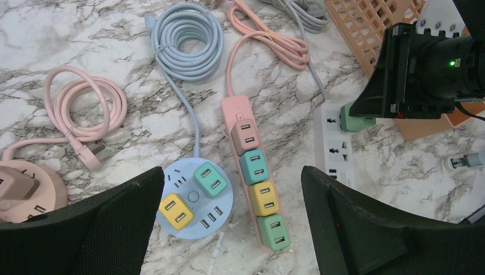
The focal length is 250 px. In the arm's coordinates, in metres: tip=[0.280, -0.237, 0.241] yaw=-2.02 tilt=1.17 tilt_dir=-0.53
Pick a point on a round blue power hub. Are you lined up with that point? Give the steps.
Round blue power hub: pixel (191, 197)
Going straight down, the gripper lands at: (214, 192)
Gap right in the picture: about -0.027 m
Gap up in the picture: about -0.003 m
Picture right, in the arm's axes = (cos(yaw), sin(yaw)) = (cos(-2.02), sin(-2.02)) = (-0.434, -0.901)
Picture up, in the arm's axes = (-sin(yaw), cos(yaw)) = (0.901, -0.434)
Move = gap right * picture right + gap up * picture up = -0.027 * (-0.434, -0.901) + (-0.003) * (0.901, -0.434) = (0.009, 0.026) m
Goal = tip + move = (0.280, -0.237) + (0.009, 0.026) = (0.289, -0.211) m
Length of the move = sqrt(0.009^2 + 0.026^2) = 0.028 m
Lined up (within 0.02 m)? 0.028 >= 0.02, so no
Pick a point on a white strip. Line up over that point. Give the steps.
White strip: pixel (333, 146)
Going straight down, the gripper lands at: (214, 192)
Gap right in the picture: about 0.186 m
Gap up in the picture: about 0.075 m
Picture right, in the arm's axes = (cos(yaw), sin(yaw)) = (cos(-2.02), sin(-2.02)) = (-0.434, -0.901)
Picture up, in the arm's axes = (-sin(yaw), cos(yaw)) = (0.901, -0.434)
Move = gap right * picture right + gap up * picture up = 0.186 * (-0.434, -0.901) + 0.075 * (0.901, -0.434) = (-0.013, -0.200) m
Goal = tip + move = (0.280, -0.237) + (-0.013, -0.200) = (0.267, -0.437) m
Length of the move = sqrt((-0.013)^2 + (-0.200)^2) = 0.200 m
Lined up to begin with (within 0.02 m)? 0.200 >= 0.02, so no
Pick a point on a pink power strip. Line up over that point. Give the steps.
Pink power strip: pixel (235, 105)
Going straight down, the gripper lands at: (214, 192)
Gap right in the picture: about 0.032 m
Gap up in the picture: about 0.133 m
Picture right, in the arm's axes = (cos(yaw), sin(yaw)) = (cos(-2.02), sin(-2.02)) = (-0.434, -0.901)
Picture up, in the arm's axes = (-sin(yaw), cos(yaw)) = (0.901, -0.434)
Move = gap right * picture right + gap up * picture up = 0.032 * (-0.434, -0.901) + 0.133 * (0.901, -0.434) = (0.106, -0.087) m
Goal = tip + move = (0.280, -0.237) + (0.106, -0.087) = (0.386, -0.324) m
Length of the move = sqrt(0.106^2 + (-0.087)^2) = 0.137 m
Lined up to begin with (within 0.02 m)? 0.137 >= 0.02, so no
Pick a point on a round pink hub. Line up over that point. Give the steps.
Round pink hub: pixel (52, 186)
Going straight down, the gripper lands at: (214, 192)
Gap right in the picture: about -0.198 m
Gap up in the picture: about 0.009 m
Picture right, in the arm's axes = (cos(yaw), sin(yaw)) = (cos(-2.02), sin(-2.02)) = (-0.434, -0.901)
Picture up, in the arm's axes = (-sin(yaw), cos(yaw)) = (0.901, -0.434)
Move = gap right * picture right + gap up * picture up = -0.198 * (-0.434, -0.901) + 0.009 * (0.901, -0.434) = (0.094, 0.174) m
Goal = tip + move = (0.280, -0.237) + (0.094, 0.174) = (0.374, -0.063) m
Length of the move = sqrt(0.094^2 + 0.174^2) = 0.198 m
Lined up to begin with (within 0.02 m)? 0.198 >= 0.02, so no
